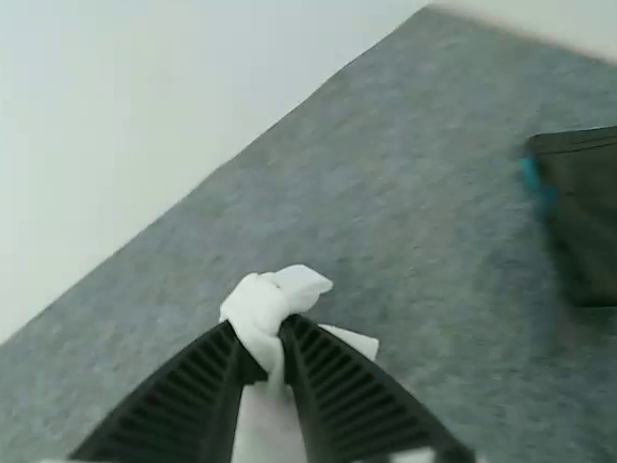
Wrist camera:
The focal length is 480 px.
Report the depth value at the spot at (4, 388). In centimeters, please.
The camera is 43.0 centimeters from the spot at (4, 388).
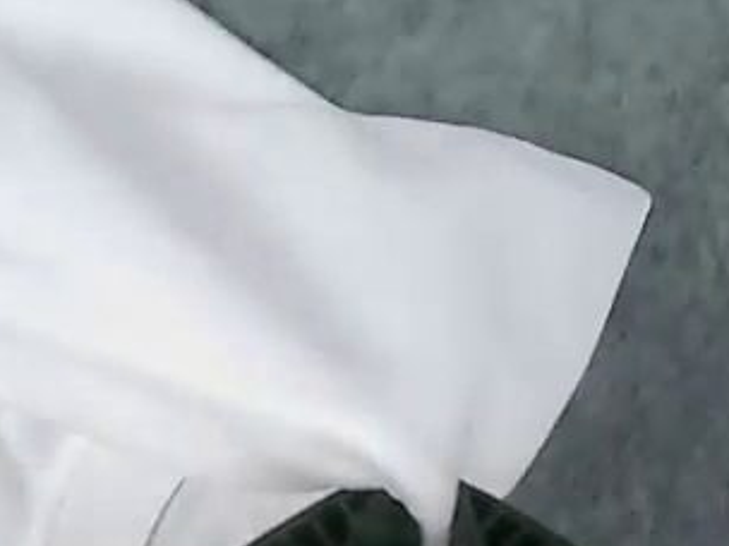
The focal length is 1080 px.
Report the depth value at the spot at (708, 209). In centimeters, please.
The camera is 24.2 centimeters from the spot at (708, 209).
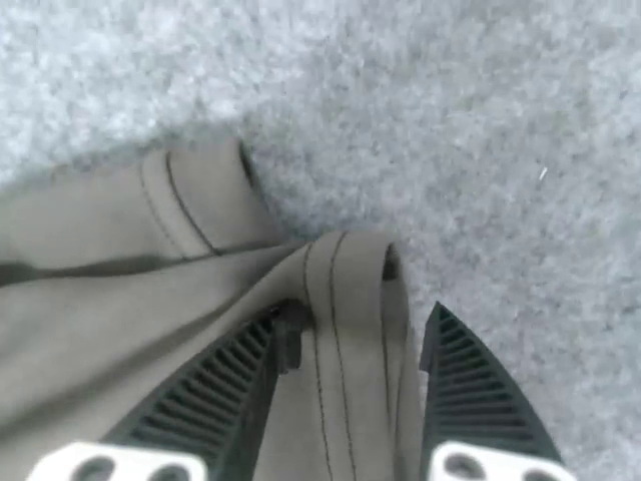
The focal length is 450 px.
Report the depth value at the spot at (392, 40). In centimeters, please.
The camera is 12.6 centimeters from the spot at (392, 40).
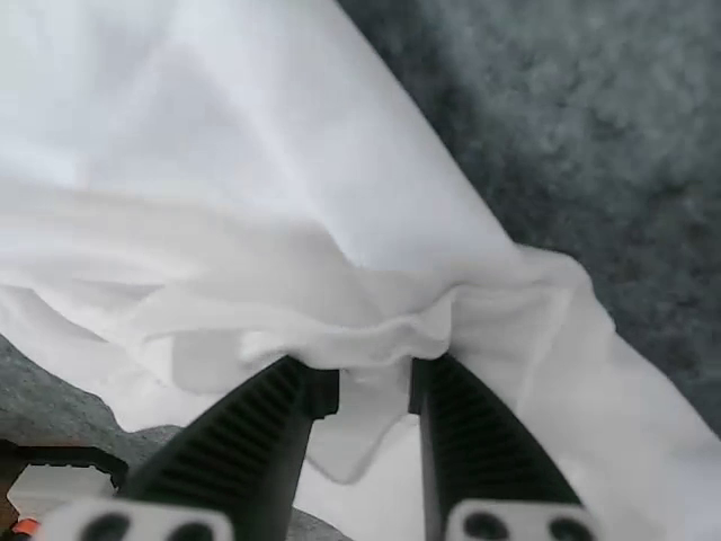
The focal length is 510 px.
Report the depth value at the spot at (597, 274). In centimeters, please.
The camera is 10.7 centimeters from the spot at (597, 274).
